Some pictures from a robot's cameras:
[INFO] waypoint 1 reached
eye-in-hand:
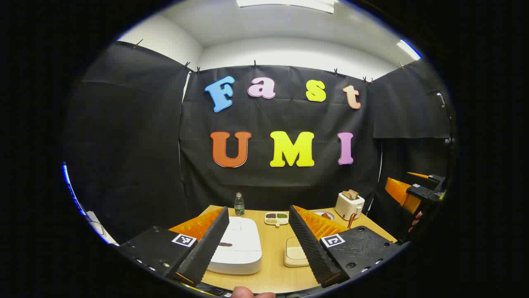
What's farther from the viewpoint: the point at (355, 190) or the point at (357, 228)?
the point at (355, 190)

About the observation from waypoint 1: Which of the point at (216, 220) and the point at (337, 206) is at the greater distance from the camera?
the point at (337, 206)

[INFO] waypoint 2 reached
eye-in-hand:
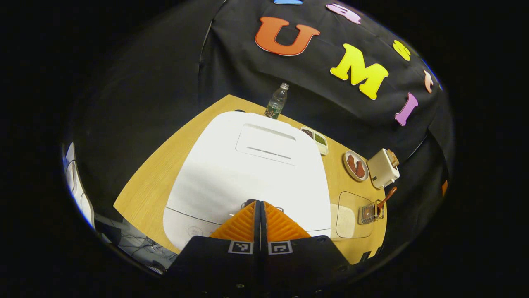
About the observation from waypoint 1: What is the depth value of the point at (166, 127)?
approximately 75 cm

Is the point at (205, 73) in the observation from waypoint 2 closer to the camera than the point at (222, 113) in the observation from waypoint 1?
yes

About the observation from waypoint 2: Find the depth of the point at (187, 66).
approximately 48 cm

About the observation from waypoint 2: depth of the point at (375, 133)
approximately 63 cm

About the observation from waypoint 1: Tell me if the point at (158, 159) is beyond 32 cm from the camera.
yes

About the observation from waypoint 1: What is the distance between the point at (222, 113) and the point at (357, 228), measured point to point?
approximately 102 cm

